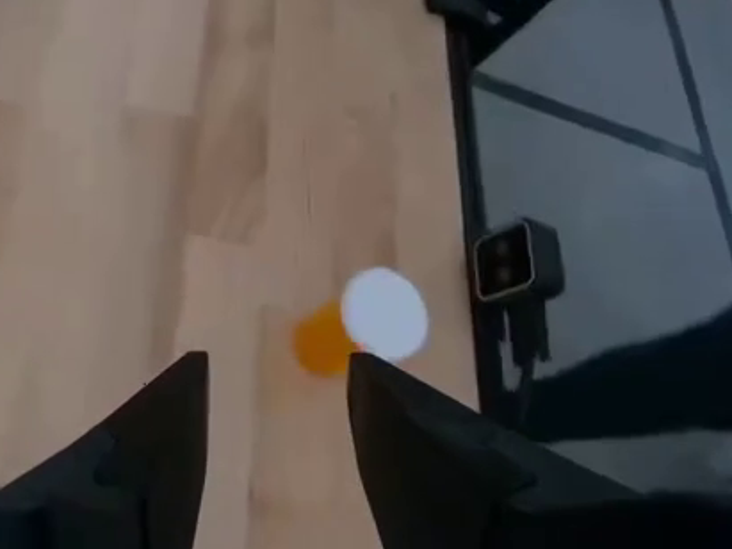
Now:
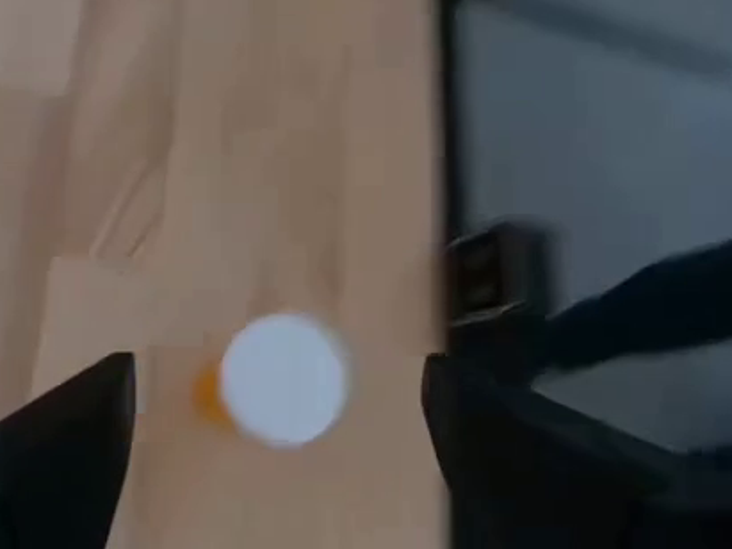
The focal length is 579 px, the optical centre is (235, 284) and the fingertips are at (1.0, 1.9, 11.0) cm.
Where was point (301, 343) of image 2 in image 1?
[396, 286]
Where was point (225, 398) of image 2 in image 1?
[345, 326]
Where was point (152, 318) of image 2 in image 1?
[261, 285]
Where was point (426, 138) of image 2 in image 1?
[452, 166]
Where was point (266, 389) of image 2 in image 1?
[374, 319]
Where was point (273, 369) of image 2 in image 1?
[377, 305]
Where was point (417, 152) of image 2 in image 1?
[446, 175]
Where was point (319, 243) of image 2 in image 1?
[378, 234]
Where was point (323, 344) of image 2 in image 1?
[410, 287]
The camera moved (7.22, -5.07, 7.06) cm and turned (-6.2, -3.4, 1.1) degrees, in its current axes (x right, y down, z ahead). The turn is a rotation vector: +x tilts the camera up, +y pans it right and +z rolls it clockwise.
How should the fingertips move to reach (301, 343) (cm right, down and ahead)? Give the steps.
Same point in image 1: (396, 286)
Lens distortion: small
With the camera's turn undone = (396, 286) rotated by (6.2, 3.4, -1.1) degrees = (434, 219)
Parallax in x = 434 - 301 = 133 px
Pixels from centre = 434 - 235 = 199 px
Depth = (focal length * move right - pixels from centre * move ahead) / parallax = (579 * 7.22 - 199 * 7.06) / 133 = (4180.38 - 1404.94) / 133 = 2775.44 / 133 = 20.9 cm
Right of the camera = (x - centre x) * depth / focal length = (301 - 235) * 20.9 / 579 = 2.4 cm
Down from the camera = (y - centre y) * depth / focal length = (343 - 284) * 20.9 / 579 = 2.1 cm
Offset = (right, down, depth) - fingertips = (2.4, 2.1, 20.9) - (1.0, 1.9, 11.0) = (1.4, 0.2, 9.9) cm
Between the fingers? no
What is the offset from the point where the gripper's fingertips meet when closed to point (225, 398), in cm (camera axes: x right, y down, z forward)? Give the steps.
Same point in image 1: (345, 326)
Lens distortion: small
With the camera's turn undone = (345, 326) rotated by (6.2, 3.4, -1.1) degrees = (381, 261)
Parallax in x = 381 - 225 = 156 px
Pixels from centre = 381 - 235 = 146 px
Depth = (focal length * move right - pixels from centre * move ahead) / parallax = (579 * 7.22 - 146 * 7.06) / 156 = (4180.38 - 1030.76) / 156 = 3149.62 / 156 = 20.2 cm
Right of the camera = (x - centre x) * depth / focal length = (225 - 235) * 20.2 / 579 = -0.3 cm
Down from the camera = (y - centre y) * depth / focal length = (398 - 284) * 20.2 / 579 = 4.0 cm
Offset = (right, down, depth) - fingertips = (-0.3, 4.0, 20.2) - (1.0, 1.9, 11.0) = (-1.3, 2.1, 9.2) cm
Between the fingers? no
